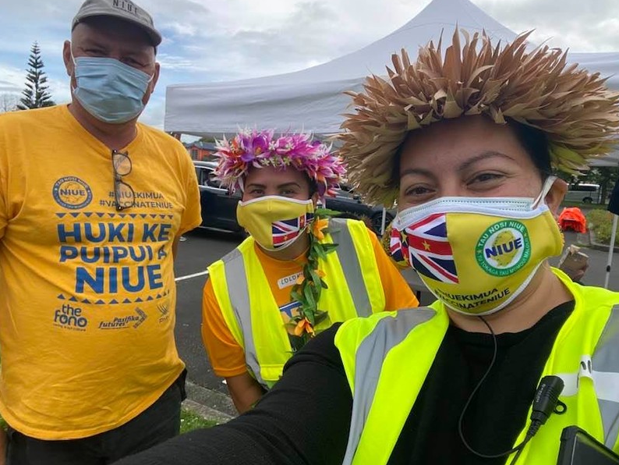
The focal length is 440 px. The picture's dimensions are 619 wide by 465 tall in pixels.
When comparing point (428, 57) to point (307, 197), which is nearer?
point (428, 57)

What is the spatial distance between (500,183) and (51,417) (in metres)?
1.71

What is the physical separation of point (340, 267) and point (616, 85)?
2.29 meters

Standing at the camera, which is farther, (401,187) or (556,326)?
(401,187)

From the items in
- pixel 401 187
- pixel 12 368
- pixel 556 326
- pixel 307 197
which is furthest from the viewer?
pixel 307 197

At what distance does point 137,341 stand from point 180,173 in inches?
31.3

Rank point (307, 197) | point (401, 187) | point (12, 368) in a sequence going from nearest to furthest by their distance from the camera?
point (401, 187) < point (12, 368) < point (307, 197)

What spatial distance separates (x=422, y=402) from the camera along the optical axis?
104 centimetres

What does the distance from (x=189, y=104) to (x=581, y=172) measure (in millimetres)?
4032

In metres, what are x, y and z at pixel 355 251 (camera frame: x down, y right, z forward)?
(0.09, 0.22, 2.12)

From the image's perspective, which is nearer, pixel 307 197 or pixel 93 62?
pixel 93 62

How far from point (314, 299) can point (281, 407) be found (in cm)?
88

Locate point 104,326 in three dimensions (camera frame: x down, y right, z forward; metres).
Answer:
(0.35, -0.77, 1.66)

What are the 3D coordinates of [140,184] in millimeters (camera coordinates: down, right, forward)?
(-199, -701, 1822)

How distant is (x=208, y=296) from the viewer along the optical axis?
1967 millimetres

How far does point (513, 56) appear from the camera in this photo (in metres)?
1.14

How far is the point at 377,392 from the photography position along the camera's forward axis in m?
1.06

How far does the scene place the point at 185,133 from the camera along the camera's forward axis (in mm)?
4743

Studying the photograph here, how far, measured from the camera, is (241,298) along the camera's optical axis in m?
1.93

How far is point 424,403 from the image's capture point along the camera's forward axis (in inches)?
40.5

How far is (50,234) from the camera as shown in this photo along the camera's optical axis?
1.60 meters

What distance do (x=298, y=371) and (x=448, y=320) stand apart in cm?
43

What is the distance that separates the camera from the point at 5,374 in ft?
5.50
